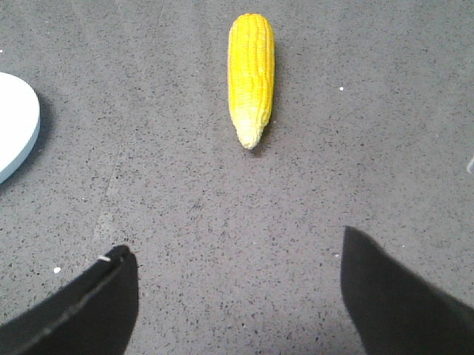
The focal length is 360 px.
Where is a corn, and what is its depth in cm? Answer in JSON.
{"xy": [250, 66], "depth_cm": 36.1}
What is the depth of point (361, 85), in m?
0.403
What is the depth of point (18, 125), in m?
0.377
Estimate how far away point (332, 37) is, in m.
0.458
